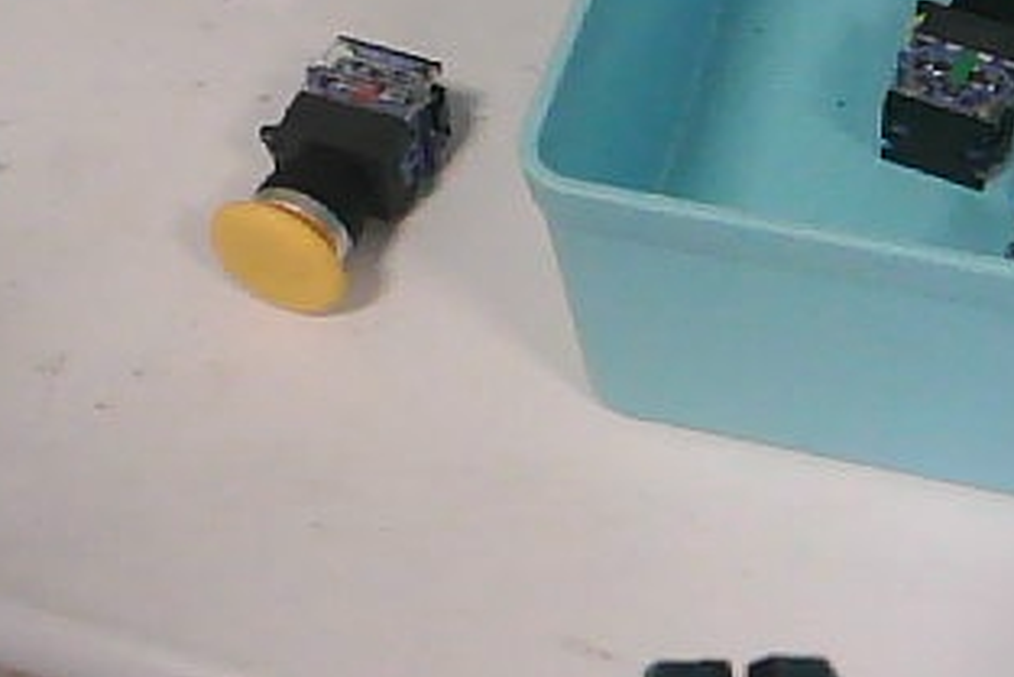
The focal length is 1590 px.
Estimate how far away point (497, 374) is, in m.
0.43
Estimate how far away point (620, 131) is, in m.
0.41
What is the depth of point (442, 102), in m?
0.46
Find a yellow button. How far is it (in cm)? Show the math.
Pixel: (270, 247)
Edges: (211, 219), (344, 286)
Apparent size = sqrt((344 - 211)^2 + (286 - 219)^2) = 149 px
Real size: about 3.8 cm
Depth = focal length * real size / apparent size = 1590 * 3.8 / 149 = 40.6 cm
